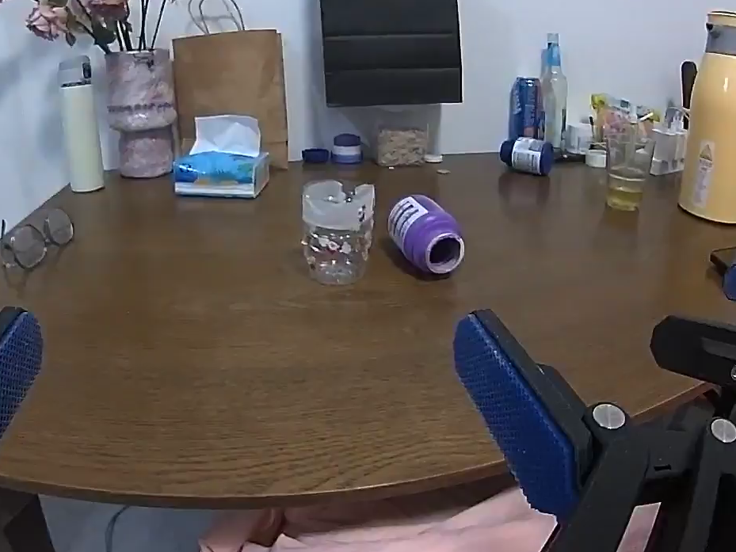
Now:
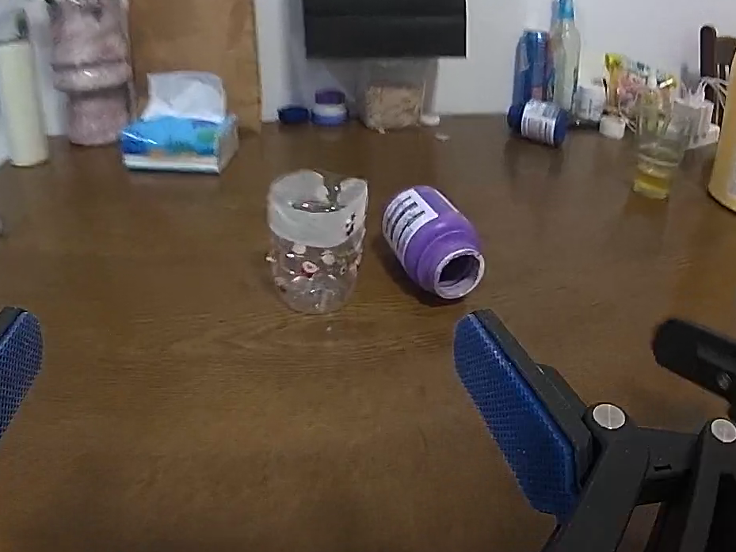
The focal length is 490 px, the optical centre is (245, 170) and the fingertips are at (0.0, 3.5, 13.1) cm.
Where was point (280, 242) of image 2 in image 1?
[308, 227]
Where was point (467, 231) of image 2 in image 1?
[452, 223]
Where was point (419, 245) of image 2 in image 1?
[414, 233]
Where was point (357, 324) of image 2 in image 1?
[368, 291]
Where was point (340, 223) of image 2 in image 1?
[354, 212]
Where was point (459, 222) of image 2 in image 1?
[445, 216]
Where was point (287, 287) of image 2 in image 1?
[314, 264]
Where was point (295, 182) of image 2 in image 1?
[320, 187]
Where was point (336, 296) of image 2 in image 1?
[352, 274]
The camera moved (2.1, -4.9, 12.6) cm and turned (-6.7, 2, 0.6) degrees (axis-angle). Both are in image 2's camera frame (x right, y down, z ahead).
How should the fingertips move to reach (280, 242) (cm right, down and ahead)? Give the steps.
Match in image 1: (308, 227)
Lens distortion: small
With the camera's turn undone = (308, 227) rotated by (6.7, -2, -0.6) degrees = (291, 169)
Parallax in y = 169 - 242 = -73 px
Pixels from centre = 169 - 170 = -1 px
Depth = (focal length * move down - pixels from centre * move ahead) / parallax = (490 * (-4.9) - (-1) * 12.6) / (-73) = (-2401 - (-12.6)) / (-73) = -2388.4 / (-73) = 32.7 cm
Right of the camera = (x - centre x) * depth / focal length = (280 - 245) * 32.7 / 490 = 2.3 cm
Down from the camera = (y - centre y) * depth / focal length = (242 - 170) * 32.7 / 490 = 4.8 cm
From the fingertips = (right, down, depth) - fingertips = (2.3, 4.8, 32.7) - (0.0, 3.5, 13.1) = (2.3, 1.3, 19.6) cm
Would the fingertips close on that exact spot? no
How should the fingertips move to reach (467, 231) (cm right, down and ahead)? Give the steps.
Match in image 1: (452, 223)
Lens distortion: significant, but it mostly cancels in the depth
With the camera's turn undone = (452, 223) rotated by (6.7, -2, -0.6) degrees = (431, 163)
Parallax in y = 163 - 231 = -68 px
Pixels from centre = 163 - 170 = -7 px
Depth = (focal length * move down - pixels from centre * move ahead) / parallax = (490 * (-4.9) - (-7) * 12.6) / (-68) = (-2401 - (-88.2)) / (-68) = -2312.8 / (-68) = 34.0 cm
Right of the camera ~ 16.8 cm
Down from the camera ~ 4.6 cm
From the fingertips = (right, down, depth) - fingertips = (16.8, 4.6, 34.0) - (0.0, 3.5, 13.1) = (16.8, 1.1, 20.9) cm
Would the fingertips close on that exact spot? no
